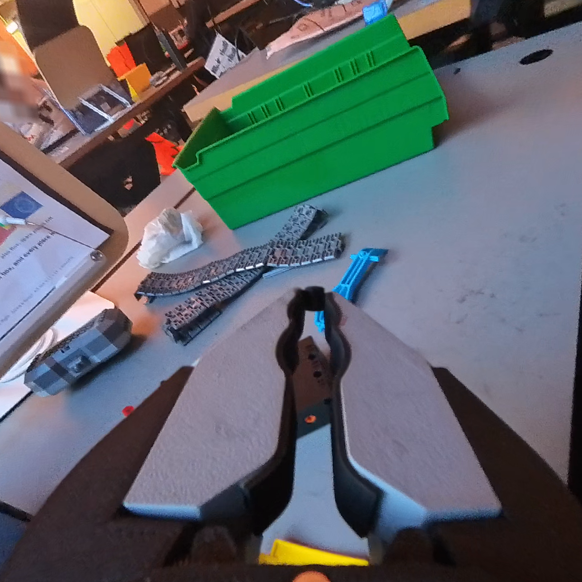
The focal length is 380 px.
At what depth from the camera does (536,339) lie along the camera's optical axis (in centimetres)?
20.9

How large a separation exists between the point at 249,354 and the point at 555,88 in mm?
477

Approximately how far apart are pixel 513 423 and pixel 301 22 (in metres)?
0.82

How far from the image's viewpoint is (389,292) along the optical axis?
0.29 meters

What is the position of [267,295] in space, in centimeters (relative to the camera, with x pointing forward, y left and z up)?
(36.9, 2.2, -0.8)

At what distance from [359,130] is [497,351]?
29.1 cm

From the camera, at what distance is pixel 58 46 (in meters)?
1.81

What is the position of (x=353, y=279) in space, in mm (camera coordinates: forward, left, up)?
(305, -51, 6)

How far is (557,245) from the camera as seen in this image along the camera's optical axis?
0.25 m

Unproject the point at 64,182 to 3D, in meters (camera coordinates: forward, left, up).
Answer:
(0.479, 0.261, 0.120)

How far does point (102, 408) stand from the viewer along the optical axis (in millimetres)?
353

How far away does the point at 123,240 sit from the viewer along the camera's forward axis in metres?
0.48

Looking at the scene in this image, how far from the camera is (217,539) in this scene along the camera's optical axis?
0.06 meters

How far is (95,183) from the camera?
2.10 m

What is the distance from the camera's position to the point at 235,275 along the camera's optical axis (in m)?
0.41
